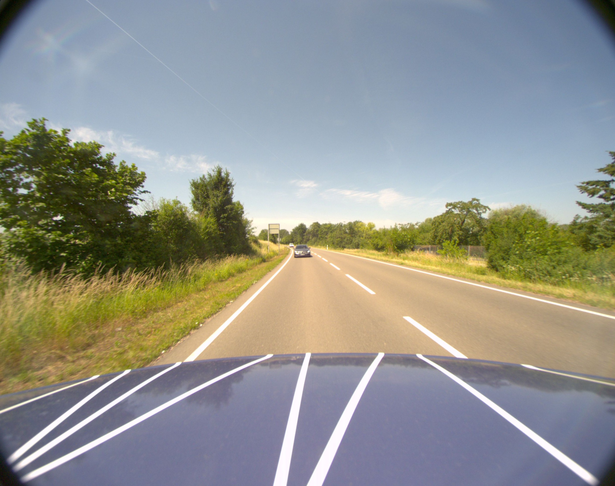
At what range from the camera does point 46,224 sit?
18.2ft

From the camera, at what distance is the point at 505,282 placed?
28.2 feet

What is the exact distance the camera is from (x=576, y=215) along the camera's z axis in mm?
31592

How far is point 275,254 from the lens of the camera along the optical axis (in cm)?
3244

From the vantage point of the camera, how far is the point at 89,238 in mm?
6945

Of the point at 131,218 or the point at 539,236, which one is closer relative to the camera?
the point at 131,218

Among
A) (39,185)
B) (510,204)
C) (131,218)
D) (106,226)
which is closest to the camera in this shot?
(39,185)

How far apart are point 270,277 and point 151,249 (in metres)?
5.21

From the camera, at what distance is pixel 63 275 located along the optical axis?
5.76m

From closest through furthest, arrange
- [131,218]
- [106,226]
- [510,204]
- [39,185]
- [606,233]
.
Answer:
[39,185]
[106,226]
[131,218]
[606,233]
[510,204]

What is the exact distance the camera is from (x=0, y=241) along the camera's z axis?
5.01 meters

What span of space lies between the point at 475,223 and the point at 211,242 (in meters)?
28.3

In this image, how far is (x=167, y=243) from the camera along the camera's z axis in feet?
36.7

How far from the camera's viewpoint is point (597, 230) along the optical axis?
3029 cm

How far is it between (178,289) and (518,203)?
70204mm

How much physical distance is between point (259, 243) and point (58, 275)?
29492mm

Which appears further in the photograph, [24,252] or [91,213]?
[91,213]

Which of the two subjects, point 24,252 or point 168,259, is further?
point 168,259

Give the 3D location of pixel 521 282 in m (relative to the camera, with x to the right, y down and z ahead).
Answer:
(7.97, 1.40, 8.09)

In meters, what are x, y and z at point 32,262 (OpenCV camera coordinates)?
(-6.63, 0.42, 5.19)

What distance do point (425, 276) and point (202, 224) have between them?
13.5m

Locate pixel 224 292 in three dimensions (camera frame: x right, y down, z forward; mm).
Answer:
(-3163, 1743, 8094)

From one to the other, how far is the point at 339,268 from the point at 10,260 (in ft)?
41.4
